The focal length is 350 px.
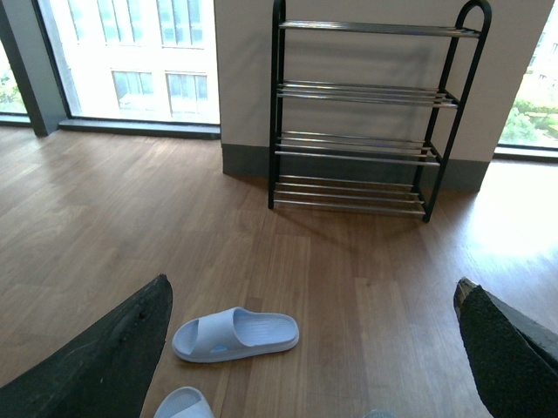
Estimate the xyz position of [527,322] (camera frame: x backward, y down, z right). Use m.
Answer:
(-0.078, 0.025, 0.057)

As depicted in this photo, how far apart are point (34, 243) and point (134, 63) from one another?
1.096 metres

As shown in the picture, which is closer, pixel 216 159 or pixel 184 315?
pixel 184 315

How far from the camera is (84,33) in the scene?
5.296 ft

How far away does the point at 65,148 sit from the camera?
1.512m

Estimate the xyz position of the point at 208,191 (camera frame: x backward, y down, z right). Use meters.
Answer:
(-1.179, -0.078, -0.235)

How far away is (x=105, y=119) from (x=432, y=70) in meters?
1.497

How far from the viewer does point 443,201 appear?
1.111 metres

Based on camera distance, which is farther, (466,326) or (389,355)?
(389,355)

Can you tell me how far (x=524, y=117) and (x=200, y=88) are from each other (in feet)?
4.789

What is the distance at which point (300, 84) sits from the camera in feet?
3.406

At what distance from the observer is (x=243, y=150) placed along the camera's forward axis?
4.036 ft

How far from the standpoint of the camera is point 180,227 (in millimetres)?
991

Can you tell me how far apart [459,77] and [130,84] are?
1476 mm

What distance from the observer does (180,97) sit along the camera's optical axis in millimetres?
1738

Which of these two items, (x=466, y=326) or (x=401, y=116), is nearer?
(x=466, y=326)

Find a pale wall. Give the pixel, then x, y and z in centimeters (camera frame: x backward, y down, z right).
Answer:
(244,77), at (-109.5, -43.1, -10.6)

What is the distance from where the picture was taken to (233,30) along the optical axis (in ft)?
3.330
